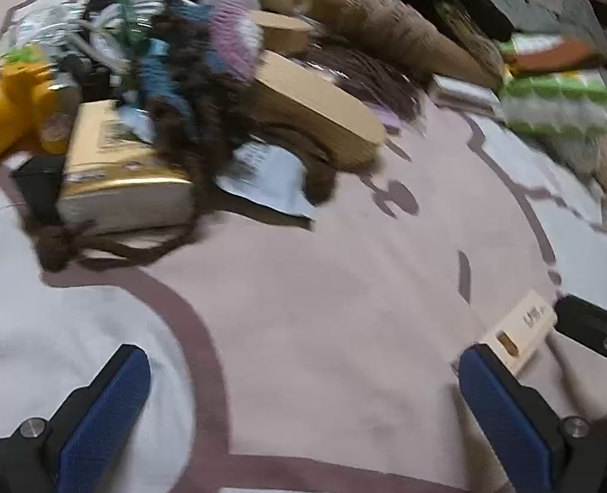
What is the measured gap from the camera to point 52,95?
140 millimetres

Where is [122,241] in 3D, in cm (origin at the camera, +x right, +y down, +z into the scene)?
(-7.3, -0.2, 13.7)

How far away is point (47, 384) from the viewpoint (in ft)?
0.312

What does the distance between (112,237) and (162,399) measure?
6.9 centimetres

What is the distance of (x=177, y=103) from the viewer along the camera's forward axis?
129mm

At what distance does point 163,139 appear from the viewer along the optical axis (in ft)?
0.451

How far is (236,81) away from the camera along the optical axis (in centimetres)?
13.4

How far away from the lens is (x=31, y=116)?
0.148 metres

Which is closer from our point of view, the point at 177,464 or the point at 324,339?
the point at 177,464

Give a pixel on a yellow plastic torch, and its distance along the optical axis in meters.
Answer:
(13, 110), 0.140 meters

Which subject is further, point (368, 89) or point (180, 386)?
point (368, 89)

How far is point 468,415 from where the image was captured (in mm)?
117

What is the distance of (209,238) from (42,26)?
0.280 m

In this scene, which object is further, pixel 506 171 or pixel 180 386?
pixel 506 171

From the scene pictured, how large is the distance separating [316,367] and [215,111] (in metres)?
0.100

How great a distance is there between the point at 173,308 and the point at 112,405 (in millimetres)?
47

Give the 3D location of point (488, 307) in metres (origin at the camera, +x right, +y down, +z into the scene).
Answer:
(0.086, 0.029, 0.156)

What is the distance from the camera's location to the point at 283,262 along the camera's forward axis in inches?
5.71

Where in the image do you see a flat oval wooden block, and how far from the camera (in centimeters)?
(316,113), 17.2 centimeters
